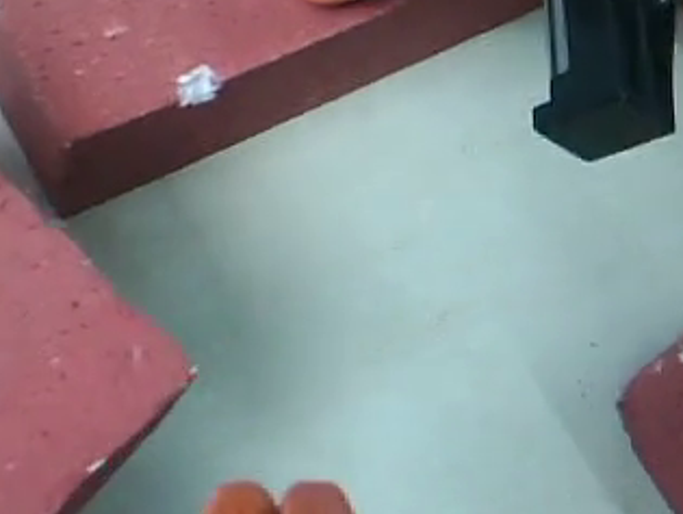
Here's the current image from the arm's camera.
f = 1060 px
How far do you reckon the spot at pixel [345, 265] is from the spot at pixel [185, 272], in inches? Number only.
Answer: 2.0
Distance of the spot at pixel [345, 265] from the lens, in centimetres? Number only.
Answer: 33.2
